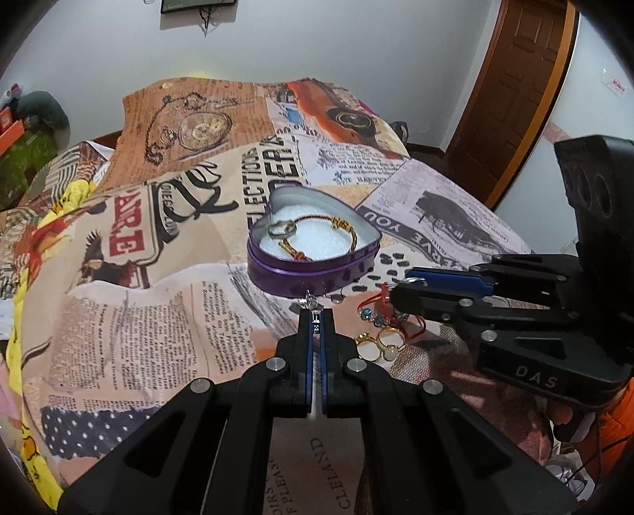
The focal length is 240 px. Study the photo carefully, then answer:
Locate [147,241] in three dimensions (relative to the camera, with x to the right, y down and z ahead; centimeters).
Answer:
(-16.8, -1.4, 19.8)

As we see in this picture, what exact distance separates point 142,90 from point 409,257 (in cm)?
73.3

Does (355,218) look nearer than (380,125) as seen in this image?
Yes

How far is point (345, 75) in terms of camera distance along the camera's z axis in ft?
4.098

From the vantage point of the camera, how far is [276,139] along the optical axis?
38.6 cm

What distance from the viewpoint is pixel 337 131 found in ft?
1.990

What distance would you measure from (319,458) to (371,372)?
0.062m

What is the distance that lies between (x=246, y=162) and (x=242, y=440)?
0.973 ft

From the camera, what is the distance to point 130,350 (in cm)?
12.1

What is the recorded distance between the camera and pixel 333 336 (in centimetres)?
9.7

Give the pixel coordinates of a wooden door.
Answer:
(527, 91)

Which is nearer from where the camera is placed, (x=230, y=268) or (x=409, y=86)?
(x=230, y=268)

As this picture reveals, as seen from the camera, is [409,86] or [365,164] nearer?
[365,164]

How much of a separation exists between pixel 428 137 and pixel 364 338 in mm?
2278

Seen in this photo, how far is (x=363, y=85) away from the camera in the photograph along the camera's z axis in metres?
1.338

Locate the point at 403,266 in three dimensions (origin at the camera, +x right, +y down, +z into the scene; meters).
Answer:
(0.077, 0.010, 0.209)

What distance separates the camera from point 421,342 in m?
0.141

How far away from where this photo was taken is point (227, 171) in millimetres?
286
